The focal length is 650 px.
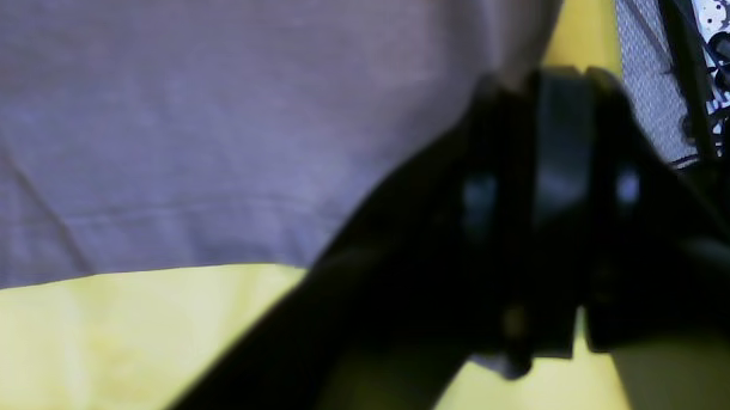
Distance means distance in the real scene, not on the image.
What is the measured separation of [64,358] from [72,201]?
60mm

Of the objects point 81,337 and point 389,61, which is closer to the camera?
point 389,61

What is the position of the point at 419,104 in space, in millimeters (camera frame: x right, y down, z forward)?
(15, -27, 178)

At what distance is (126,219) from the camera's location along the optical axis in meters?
0.219

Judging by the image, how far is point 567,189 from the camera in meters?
0.088

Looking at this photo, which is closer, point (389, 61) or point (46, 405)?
point (389, 61)

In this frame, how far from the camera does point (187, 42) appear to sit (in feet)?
0.627

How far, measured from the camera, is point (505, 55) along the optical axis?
165mm

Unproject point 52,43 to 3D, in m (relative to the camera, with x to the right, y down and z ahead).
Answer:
(-0.083, -0.046, 0.203)

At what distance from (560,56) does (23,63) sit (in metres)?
0.150

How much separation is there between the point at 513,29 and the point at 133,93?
0.108 m

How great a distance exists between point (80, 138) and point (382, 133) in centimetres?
8.8

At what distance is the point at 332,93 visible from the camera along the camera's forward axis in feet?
0.601

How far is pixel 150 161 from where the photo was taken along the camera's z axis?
0.680 feet

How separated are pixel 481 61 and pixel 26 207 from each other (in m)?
0.149

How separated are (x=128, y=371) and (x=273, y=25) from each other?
5.05 inches

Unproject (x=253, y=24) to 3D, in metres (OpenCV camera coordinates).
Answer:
(-0.029, -0.049, 0.183)

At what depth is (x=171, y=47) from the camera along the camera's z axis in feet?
0.632

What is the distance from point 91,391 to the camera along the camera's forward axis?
25.2cm

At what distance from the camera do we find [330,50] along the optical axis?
17.9 cm
